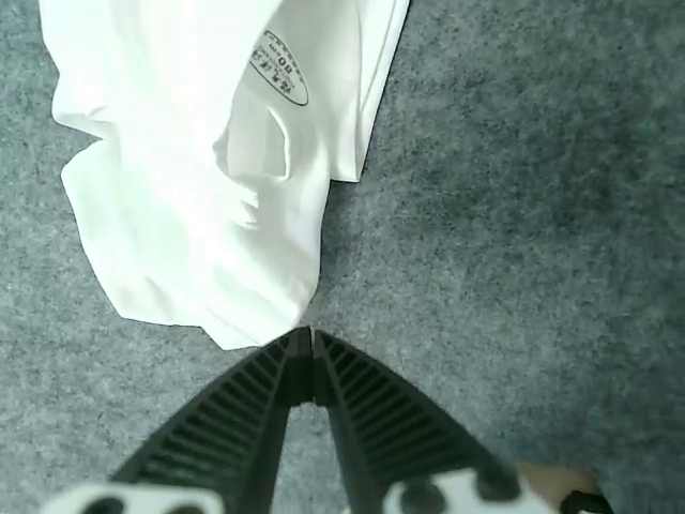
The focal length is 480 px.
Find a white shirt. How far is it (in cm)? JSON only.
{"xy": [204, 161], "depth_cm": 13.9}
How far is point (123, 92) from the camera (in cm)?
14.3
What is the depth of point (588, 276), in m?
0.194
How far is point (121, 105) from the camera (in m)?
0.146
